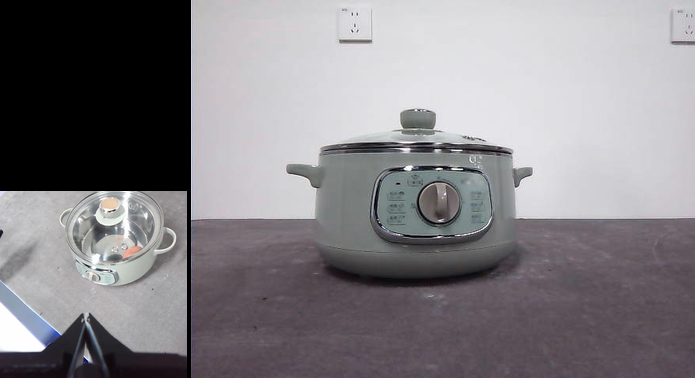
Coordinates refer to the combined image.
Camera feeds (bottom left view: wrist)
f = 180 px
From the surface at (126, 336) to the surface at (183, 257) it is 28.2 centimetres.
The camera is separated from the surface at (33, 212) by 69.3 centimetres.
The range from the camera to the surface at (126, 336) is 45.6 centimetres.
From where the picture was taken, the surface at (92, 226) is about 52.4 centimetres away.
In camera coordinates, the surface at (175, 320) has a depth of 45.3 centimetres.
